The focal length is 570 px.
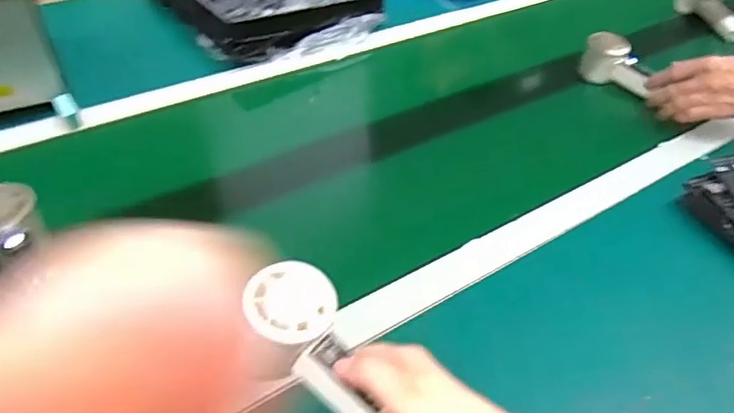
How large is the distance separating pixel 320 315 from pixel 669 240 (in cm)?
39.0

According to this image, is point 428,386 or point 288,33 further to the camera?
point 288,33

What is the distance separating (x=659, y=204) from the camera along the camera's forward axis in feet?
1.922

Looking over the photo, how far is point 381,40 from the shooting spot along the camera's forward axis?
2.928 ft

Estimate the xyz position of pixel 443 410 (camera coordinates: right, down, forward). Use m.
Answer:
(0.046, 0.119, 0.338)

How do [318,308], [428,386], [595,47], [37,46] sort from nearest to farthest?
[428,386]
[318,308]
[37,46]
[595,47]

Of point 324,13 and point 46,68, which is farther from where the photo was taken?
point 324,13

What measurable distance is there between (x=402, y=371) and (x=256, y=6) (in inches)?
26.65

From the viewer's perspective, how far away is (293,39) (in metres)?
0.860

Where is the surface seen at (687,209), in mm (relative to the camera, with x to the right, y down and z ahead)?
(342, 4, 578)

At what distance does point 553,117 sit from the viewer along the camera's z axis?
876 mm

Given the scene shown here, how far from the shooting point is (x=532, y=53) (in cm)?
152.7

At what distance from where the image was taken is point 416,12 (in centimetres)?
105.0

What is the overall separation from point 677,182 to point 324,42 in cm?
54.2

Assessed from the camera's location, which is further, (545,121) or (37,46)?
(545,121)

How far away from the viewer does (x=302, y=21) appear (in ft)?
2.932

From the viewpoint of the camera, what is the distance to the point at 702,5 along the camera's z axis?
960mm

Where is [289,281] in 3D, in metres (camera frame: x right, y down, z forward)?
(-0.051, 0.050, 0.396)

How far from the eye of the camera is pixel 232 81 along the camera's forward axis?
0.850 meters

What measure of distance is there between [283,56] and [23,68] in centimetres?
32.7

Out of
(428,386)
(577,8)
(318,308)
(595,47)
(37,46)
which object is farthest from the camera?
(577,8)

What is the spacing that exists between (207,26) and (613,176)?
62.7 cm

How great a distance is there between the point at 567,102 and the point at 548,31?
28.38 inches
